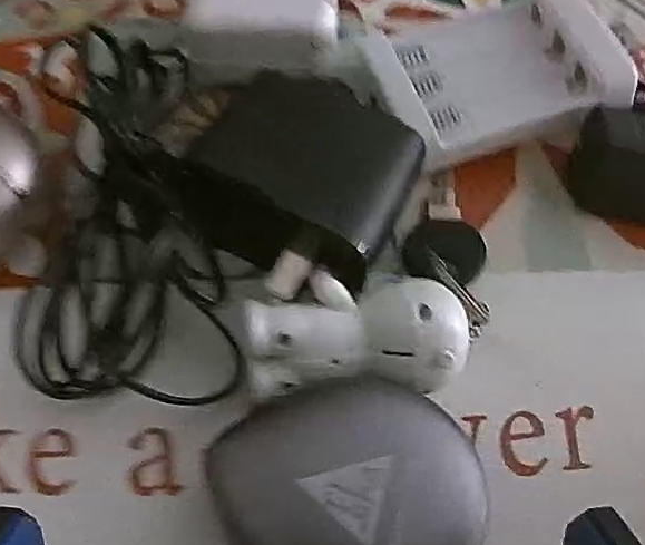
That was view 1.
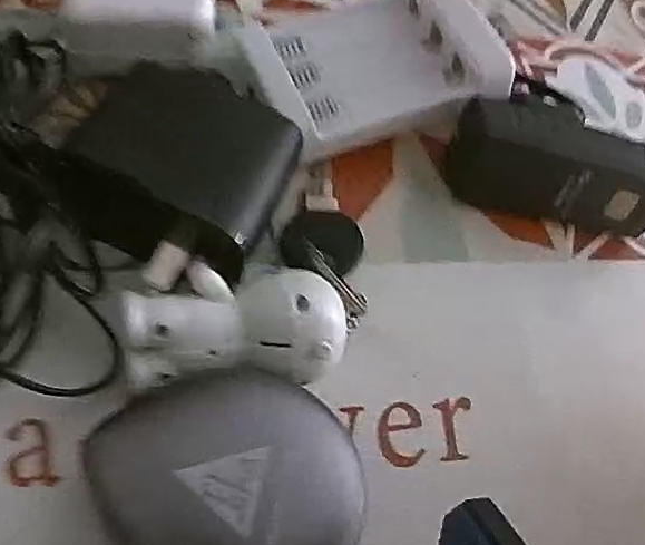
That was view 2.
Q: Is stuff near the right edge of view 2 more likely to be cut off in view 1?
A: Yes
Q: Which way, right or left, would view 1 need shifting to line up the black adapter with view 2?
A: Left
